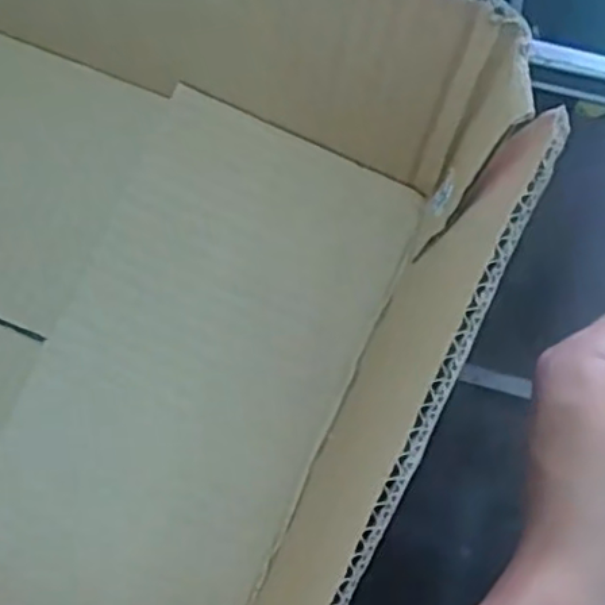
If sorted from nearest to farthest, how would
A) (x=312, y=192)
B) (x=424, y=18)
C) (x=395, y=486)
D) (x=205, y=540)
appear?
(x=395, y=486) → (x=424, y=18) → (x=205, y=540) → (x=312, y=192)

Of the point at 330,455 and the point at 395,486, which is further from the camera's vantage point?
the point at 330,455

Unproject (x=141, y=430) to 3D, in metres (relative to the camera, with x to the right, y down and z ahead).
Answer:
(-0.052, 0.041, 0.261)

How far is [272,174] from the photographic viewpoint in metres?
0.287

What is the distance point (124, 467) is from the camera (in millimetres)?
256

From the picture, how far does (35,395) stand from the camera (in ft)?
0.861

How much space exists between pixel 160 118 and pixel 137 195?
2.9cm

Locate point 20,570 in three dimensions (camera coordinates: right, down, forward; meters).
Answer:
(-0.088, 0.083, 0.243)

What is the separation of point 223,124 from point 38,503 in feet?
0.465

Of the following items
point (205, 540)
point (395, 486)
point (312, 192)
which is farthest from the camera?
point (312, 192)

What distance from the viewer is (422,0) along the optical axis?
22.7cm

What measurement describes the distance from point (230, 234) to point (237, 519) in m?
0.095

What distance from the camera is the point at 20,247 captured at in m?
0.285

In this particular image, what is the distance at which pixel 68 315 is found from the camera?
27.2cm

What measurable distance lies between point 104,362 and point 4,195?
0.257 feet

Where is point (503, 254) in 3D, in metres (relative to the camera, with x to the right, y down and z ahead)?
(0.048, -0.011, 0.205)

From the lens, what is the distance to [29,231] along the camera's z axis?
11.30 inches

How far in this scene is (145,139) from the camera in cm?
29.2

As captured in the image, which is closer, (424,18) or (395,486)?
(395,486)

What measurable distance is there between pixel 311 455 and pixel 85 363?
8.0cm

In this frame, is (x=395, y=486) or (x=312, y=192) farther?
(x=312, y=192)

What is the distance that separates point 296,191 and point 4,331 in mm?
112

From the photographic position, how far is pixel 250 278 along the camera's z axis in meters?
0.276
